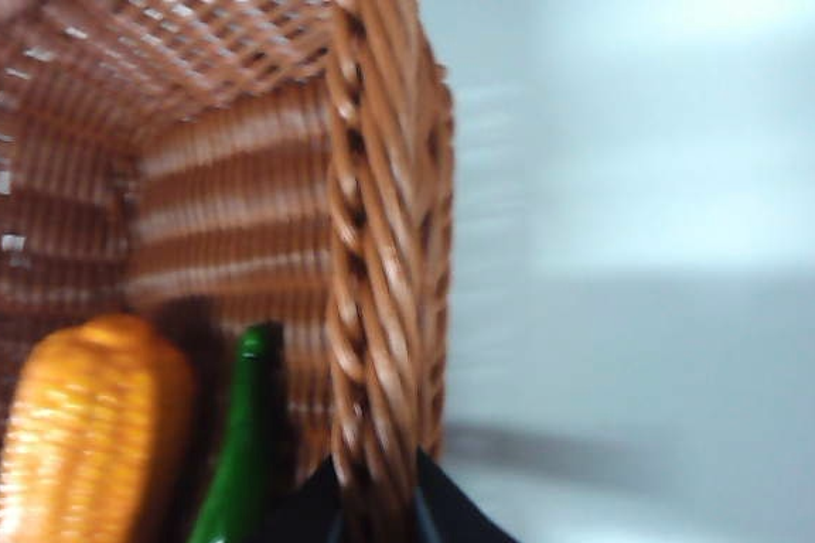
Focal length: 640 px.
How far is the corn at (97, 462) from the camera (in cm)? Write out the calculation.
True size ~ 5.4 cm
Edges: (3, 446), (176, 476)
Size in the image = sqrt((176 - 3)**2 + (476 - 446)**2) = 176 px
Depth = focal length * true size / size in the image = 640 * 5.4 / 176 = 19.6 cm
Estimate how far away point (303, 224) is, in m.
0.208
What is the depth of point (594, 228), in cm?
19.0
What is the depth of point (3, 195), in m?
0.228
